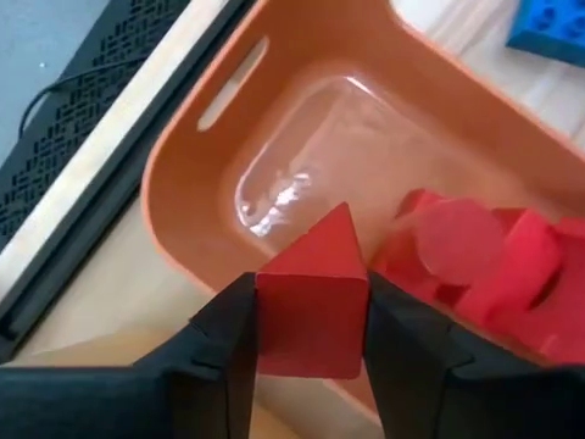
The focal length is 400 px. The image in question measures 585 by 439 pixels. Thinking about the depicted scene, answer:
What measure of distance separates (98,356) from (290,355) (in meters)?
0.092

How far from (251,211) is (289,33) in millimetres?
95

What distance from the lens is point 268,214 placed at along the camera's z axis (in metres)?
0.224

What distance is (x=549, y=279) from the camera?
0.640 ft

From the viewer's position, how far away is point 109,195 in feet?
0.712

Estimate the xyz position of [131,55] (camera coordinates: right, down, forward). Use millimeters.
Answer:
(-209, -211, 497)

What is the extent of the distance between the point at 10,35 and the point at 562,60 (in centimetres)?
136.8

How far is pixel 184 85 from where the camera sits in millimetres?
215

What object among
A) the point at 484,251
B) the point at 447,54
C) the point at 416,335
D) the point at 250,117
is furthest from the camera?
the point at 250,117

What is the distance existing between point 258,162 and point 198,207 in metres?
0.050

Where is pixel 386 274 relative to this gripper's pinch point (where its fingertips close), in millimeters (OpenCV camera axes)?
(42, 7, 87)

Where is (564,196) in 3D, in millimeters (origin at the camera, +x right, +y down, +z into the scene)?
(137, -11, 204)

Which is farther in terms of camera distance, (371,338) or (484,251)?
(484,251)

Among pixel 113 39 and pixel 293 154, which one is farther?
pixel 113 39

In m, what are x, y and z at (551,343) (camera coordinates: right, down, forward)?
(0.114, 0.055, 0.178)

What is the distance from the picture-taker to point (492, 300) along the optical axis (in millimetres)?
193

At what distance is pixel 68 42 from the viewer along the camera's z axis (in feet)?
3.560

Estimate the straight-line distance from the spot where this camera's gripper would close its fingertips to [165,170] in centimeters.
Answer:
8.3

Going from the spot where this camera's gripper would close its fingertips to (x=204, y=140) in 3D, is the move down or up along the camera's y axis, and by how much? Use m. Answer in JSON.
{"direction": "up", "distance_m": 0.055}

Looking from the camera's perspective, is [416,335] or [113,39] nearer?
[416,335]

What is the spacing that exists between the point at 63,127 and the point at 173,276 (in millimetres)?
391

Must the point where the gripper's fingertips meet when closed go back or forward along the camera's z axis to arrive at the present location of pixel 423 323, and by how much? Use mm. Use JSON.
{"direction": "back", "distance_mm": 35}

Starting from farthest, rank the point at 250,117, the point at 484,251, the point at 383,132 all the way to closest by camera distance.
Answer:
the point at 383,132 > the point at 250,117 > the point at 484,251

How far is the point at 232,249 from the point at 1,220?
0.478 m

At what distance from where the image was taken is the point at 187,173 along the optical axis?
17.5cm

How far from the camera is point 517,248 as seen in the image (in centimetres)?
19.3

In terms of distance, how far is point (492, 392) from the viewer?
5.1cm
